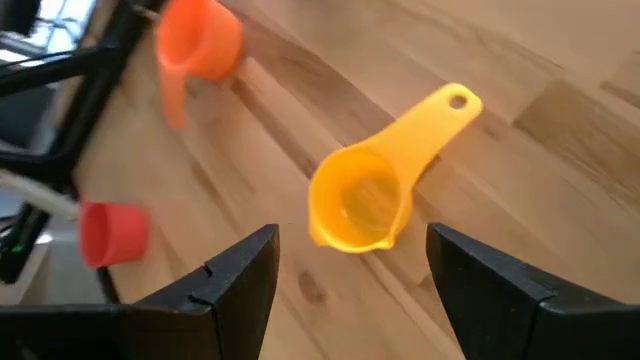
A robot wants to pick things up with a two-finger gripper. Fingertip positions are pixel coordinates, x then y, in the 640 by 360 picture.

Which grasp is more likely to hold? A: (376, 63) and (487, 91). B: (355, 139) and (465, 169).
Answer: B

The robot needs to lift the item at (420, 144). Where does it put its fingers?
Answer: [[343, 146], [446, 186]]

